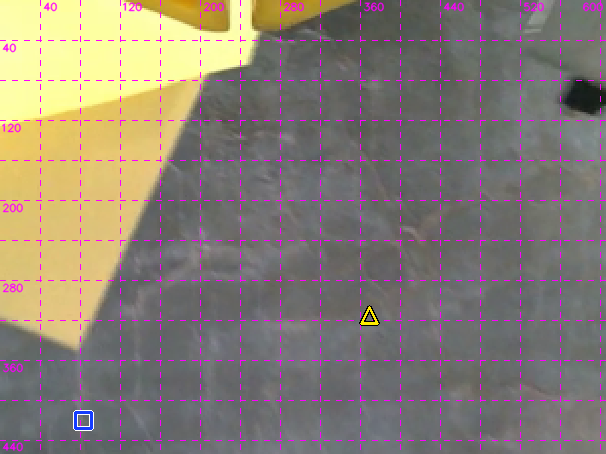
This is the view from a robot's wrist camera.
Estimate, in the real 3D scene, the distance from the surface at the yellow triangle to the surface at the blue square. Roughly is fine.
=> About 96 mm.
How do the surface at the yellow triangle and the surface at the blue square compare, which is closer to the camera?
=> The surface at the blue square.
